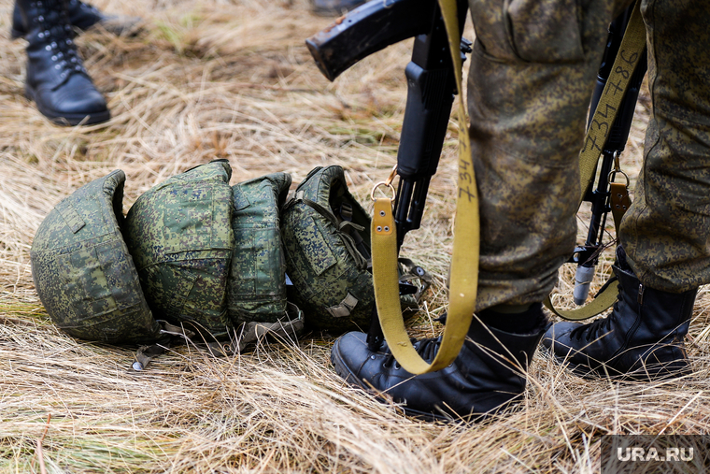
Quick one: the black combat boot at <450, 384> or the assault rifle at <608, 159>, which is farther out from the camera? The assault rifle
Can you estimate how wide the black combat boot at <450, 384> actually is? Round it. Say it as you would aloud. Eleven centimetres
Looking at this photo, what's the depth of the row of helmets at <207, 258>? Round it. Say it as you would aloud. One hundred twenty-one centimetres
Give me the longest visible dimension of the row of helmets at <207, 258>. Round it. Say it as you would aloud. Sixty-one centimetres
